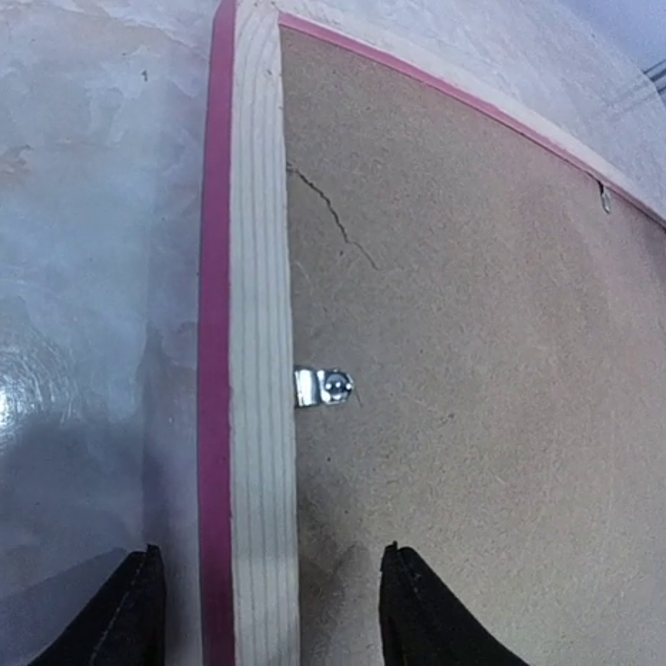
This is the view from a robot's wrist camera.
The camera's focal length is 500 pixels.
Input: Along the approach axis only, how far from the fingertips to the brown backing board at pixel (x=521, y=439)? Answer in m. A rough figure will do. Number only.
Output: 0.05
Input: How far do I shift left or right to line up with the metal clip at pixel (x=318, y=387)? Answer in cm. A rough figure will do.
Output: right: 1
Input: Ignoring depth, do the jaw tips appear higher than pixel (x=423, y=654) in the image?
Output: yes
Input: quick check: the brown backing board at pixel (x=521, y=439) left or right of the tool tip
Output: right
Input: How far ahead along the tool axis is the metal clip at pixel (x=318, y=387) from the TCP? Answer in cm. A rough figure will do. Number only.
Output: 3
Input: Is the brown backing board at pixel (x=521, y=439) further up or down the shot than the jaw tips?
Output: up
